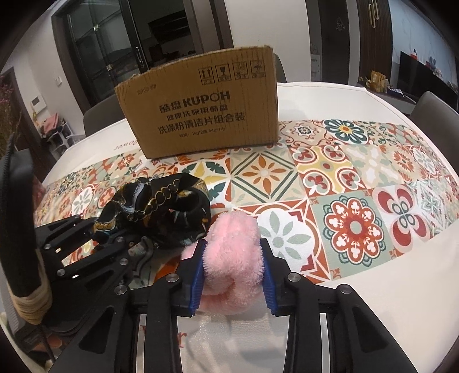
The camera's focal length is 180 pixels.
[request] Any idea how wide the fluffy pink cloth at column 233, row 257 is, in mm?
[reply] about 34 mm
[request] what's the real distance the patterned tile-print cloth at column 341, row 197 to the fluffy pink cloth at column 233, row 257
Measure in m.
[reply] about 0.165 m
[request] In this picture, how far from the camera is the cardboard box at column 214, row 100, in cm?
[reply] about 20.8 cm
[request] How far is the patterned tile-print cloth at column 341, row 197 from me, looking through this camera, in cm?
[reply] about 18.5 cm
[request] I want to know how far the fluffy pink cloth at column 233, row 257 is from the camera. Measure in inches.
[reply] about 3.6 in
